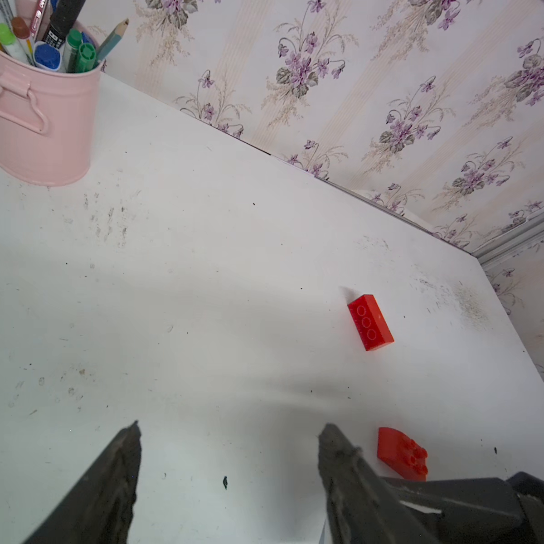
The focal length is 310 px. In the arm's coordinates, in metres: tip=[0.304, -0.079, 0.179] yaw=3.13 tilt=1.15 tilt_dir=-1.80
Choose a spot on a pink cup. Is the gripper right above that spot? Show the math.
Pink cup: pixel (41, 104)
Spot straight below the gripper: (124, 478)
Gap right in the picture ≈ -0.130 m
Gap up in the picture ≈ 0.229 m
Picture right, in the arm's axes = (cos(yaw), sin(yaw)) = (cos(3.13), sin(3.13)) = (-1.000, 0.012)
Picture up, in the arm's axes = (-sin(yaw), cos(yaw)) = (-0.012, -1.000)
Move = gap right × picture right + gap up × picture up = -0.130 × (-1.000, 0.012) + 0.229 × (-0.012, -1.000) = (0.127, -0.231) m
Goal = tip + move = (0.304, -0.079) + (0.127, -0.231) = (0.431, -0.310) m
Length of the move = √(0.127² + (-0.231)²) = 0.264 m
Lined up (within 0.02 m)? 0.264 ≥ 0.02, so no
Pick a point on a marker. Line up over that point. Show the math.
Marker: pixel (62, 21)
Spot straight below the gripper: (124, 478)
Gap right in the picture ≈ -0.136 m
Gap up in the picture ≈ 0.298 m
Picture right, in the arm's axes = (cos(yaw), sin(yaw)) = (cos(3.13), sin(3.13)) = (-1.000, 0.012)
Picture up, in the arm's axes = (-sin(yaw), cos(yaw)) = (-0.012, -1.000)
Move = gap right × picture right + gap up × picture up = -0.136 × (-1.000, 0.012) + 0.298 × (-0.012, -1.000) = (0.132, -0.300) m
Goal = tip + move = (0.304, -0.079) + (0.132, -0.300) = (0.436, -0.379) m
Length of the move = √(0.132² + (-0.300)²) = 0.328 m
Lined up already (within 0.02 m)? 0.328 ≥ 0.02, so no
